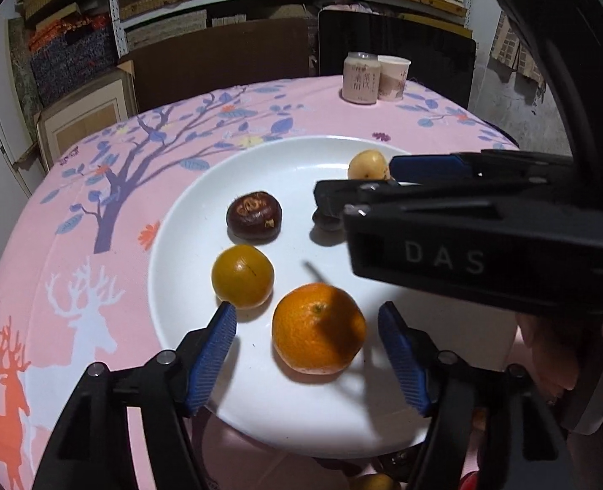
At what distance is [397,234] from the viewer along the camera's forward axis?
61 mm

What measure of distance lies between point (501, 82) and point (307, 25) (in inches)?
45.30

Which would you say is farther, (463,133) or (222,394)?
(463,133)

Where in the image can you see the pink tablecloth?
[79,200]

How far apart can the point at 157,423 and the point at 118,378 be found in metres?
0.034

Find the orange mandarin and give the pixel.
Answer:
(318, 329)

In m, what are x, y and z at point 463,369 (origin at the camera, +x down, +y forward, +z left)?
(0.041, 0.065, -0.052)

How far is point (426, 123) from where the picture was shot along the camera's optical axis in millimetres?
356

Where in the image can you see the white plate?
[176,234]

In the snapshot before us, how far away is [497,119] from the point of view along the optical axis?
1.098m

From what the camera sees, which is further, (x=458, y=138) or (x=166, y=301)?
(x=458, y=138)

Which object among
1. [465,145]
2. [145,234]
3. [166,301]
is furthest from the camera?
[465,145]

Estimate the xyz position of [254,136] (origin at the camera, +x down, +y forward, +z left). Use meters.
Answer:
(-0.143, 0.320, 0.064)

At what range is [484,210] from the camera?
0.045 meters

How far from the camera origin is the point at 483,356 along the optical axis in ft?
0.375

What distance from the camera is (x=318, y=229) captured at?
20.2 cm

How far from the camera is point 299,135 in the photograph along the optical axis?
320 millimetres

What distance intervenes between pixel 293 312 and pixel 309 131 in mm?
281

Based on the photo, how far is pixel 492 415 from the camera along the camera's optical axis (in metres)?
0.051

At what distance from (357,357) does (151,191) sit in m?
0.258
